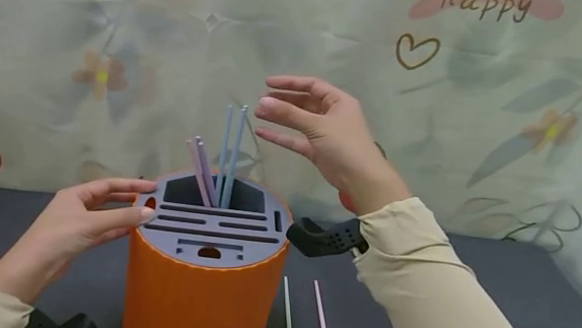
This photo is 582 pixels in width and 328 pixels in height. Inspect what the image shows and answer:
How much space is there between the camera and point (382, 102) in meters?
0.686

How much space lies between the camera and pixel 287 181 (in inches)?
29.84

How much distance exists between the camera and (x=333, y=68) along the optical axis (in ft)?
2.156

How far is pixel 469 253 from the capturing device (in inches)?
33.24

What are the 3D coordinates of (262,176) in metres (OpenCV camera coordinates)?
(-0.045, 0.022, 0.771)

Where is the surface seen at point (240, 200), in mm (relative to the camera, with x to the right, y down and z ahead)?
(-51, 41, 502)

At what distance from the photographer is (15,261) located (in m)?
0.363

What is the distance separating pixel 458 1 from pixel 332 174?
0.320 metres

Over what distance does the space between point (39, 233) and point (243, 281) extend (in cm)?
17.5

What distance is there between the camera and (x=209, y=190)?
455mm

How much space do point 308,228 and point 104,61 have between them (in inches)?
15.20

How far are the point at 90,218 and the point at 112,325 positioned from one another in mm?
226

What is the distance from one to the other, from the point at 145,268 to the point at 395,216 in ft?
0.683

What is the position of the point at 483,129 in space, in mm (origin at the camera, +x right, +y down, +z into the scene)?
(254, -50, 738)

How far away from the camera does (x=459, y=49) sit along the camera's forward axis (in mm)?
663

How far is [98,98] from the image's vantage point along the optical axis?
65.6 cm

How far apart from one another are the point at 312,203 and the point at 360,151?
0.349m

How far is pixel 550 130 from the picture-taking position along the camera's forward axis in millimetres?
758
